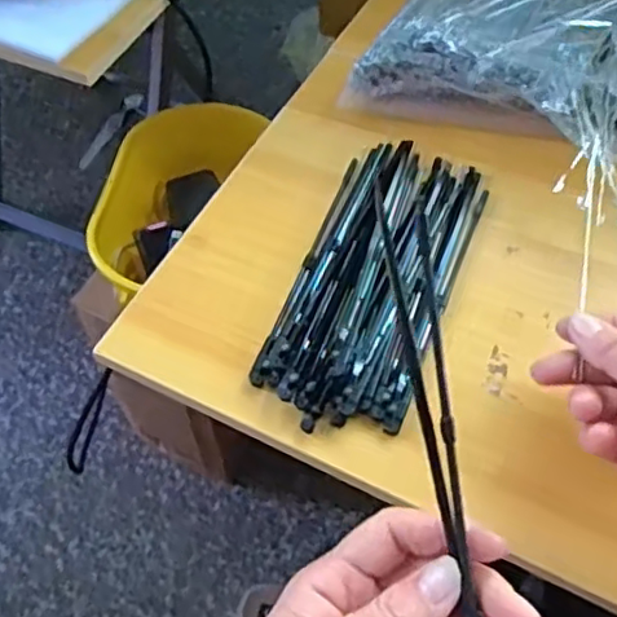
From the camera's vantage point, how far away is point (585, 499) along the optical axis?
13.94 inches

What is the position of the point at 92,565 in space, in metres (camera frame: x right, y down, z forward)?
(-0.250, 0.292, 0.861)

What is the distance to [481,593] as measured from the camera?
0.938 feet

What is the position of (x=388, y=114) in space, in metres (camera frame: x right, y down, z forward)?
(0.054, -0.134, 0.490)

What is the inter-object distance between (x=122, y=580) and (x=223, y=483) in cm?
15.3

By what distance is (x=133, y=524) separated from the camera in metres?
0.883

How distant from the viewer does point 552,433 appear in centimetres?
37.2

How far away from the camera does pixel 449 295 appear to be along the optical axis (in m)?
0.419

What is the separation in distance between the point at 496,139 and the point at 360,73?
0.336ft

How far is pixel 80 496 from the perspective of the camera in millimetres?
904

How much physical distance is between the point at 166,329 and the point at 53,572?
56.8 centimetres

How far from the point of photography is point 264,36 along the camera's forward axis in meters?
1.466

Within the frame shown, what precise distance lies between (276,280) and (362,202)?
7.4cm

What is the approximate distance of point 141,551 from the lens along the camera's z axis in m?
0.864

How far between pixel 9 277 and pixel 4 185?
193mm

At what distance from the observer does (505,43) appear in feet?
1.504

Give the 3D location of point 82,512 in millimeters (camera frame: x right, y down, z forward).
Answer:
(-274, 242, 895)
